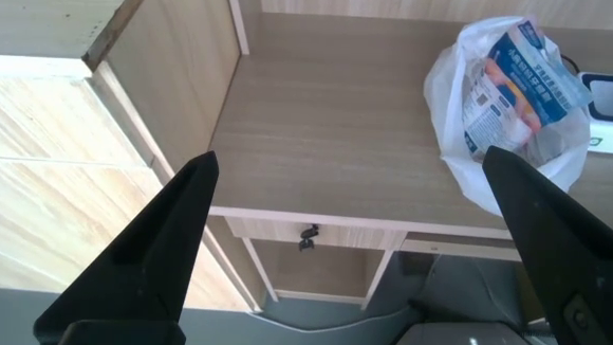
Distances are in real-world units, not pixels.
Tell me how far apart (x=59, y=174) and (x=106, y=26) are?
0.21 metres

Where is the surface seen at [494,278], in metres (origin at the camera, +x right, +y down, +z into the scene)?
(0.578, 0.328, 1.073)

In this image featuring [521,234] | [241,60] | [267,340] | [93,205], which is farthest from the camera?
[267,340]

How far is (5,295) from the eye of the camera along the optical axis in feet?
3.74

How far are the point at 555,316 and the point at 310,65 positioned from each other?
59.4 cm

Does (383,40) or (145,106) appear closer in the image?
(145,106)

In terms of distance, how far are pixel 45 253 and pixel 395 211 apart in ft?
2.18

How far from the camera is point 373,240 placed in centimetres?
55.4

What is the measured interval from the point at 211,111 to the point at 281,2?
313mm

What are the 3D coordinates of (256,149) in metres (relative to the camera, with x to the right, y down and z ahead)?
(-0.075, -0.033, 0.528)

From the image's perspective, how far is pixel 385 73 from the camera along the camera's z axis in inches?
24.43

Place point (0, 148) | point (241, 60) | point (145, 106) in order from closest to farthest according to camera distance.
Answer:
point (145, 106) < point (0, 148) < point (241, 60)

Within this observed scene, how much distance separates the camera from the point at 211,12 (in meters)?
0.51

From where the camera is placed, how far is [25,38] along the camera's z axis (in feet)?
0.92

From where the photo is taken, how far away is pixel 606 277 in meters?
0.07

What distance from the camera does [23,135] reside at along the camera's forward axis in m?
0.36

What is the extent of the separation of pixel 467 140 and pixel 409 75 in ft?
0.58

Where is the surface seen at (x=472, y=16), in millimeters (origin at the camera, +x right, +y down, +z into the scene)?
(323, -303, 680)

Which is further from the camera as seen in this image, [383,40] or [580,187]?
[383,40]

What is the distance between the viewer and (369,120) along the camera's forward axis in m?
0.56

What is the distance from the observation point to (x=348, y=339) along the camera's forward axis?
99.7 centimetres

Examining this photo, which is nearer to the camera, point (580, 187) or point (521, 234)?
point (521, 234)

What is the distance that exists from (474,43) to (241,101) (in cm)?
36.3
